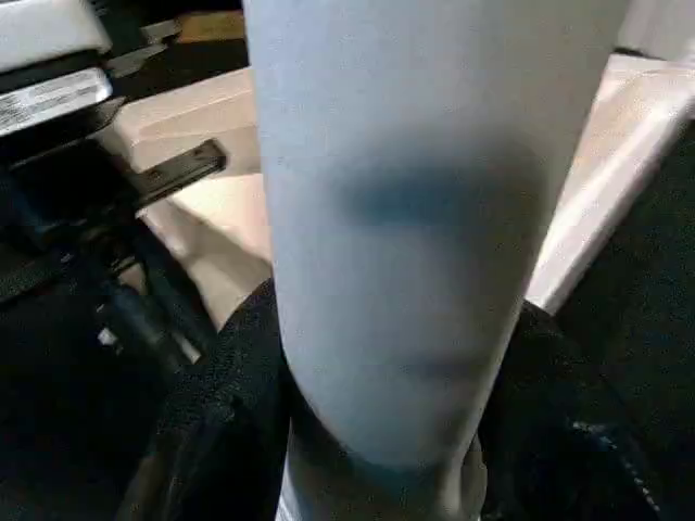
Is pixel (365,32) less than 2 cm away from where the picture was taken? no
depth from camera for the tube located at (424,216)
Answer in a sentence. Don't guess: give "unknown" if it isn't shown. In this image, the depth of the tube located at (424,216) is roughly 4.9 cm.
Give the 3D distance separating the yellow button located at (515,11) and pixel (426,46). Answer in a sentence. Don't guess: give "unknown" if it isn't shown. unknown
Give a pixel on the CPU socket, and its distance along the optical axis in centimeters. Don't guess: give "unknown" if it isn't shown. unknown
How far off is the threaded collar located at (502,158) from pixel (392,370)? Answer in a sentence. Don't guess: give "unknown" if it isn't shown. unknown
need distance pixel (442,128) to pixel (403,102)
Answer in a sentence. Pixel (442,128) and pixel (403,102) are 0.5 cm apart.
